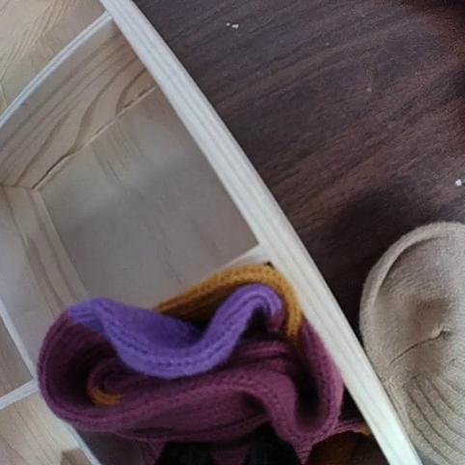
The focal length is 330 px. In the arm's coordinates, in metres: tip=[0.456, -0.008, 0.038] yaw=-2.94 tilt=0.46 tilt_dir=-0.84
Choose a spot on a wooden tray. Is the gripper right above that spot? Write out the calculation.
Wooden tray: pixel (77, 173)
Going straight down, the gripper lands at: (247, 370)
Error right in the image ≈ -0.075 m
Error up in the image ≈ 0.082 m
Image right, in the arm's axes = (cos(yaw), sin(yaw)) = (cos(-2.94), sin(-2.94)) = (-0.980, -0.200)
Image up, in the arm's axes = (-sin(yaw), cos(yaw)) = (0.200, -0.980)
Move = error right × image right + error up × image up = -0.075 × (-0.980, -0.200) + 0.082 × (0.200, -0.980) = (0.090, -0.065) m
Target = tip + move = (0.456, -0.008) + (0.090, -0.065) = (0.546, -0.073) m
Length of the move = √(0.090² + (-0.065)²) = 0.111 m
Lined up (within 0.02 m)? 0.111 ≥ 0.02, so no
